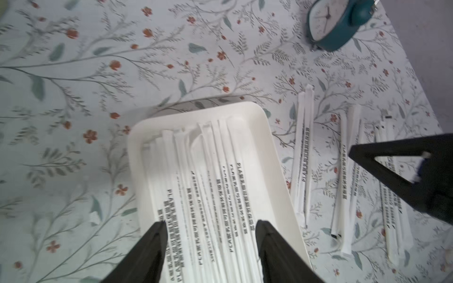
Query: How far in front of the end effector tip, along its axis, is the teal alarm clock?
A. 2.7 in B. 5.5 in C. 22.5 in D. 11.1 in
Result: D
Query: Could you work out how far sideways the hand must move to line up with the teal alarm clock?
A. left by 8.4 in B. right by 8.4 in
Result: B
Query: Along the tool's up/down axis, how far is the teal alarm clock from the gripper's pointing line?
A. down by 5.6 in B. up by 5.6 in
Result: B
